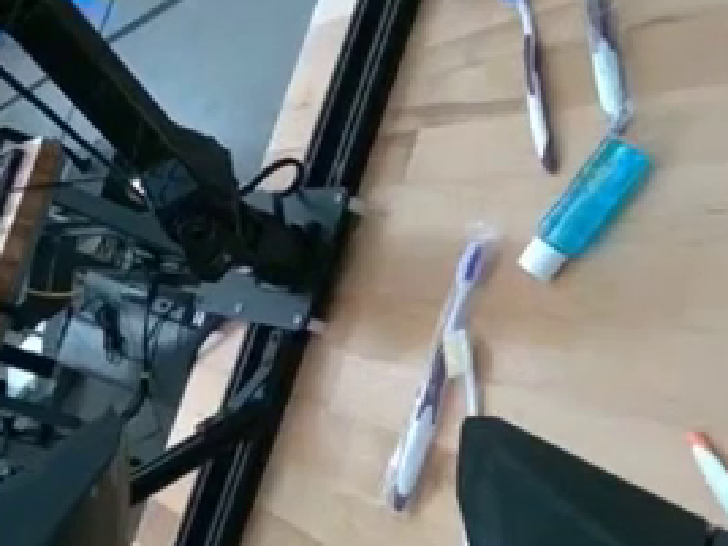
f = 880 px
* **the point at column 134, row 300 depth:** 275.2 cm.
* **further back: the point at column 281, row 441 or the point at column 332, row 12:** The point at column 332, row 12.
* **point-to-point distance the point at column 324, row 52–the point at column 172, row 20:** 346.1 cm.
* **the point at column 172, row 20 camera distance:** 409.0 cm.
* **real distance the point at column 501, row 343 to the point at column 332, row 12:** 46.4 cm.
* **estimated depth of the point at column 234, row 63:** 330.5 cm.
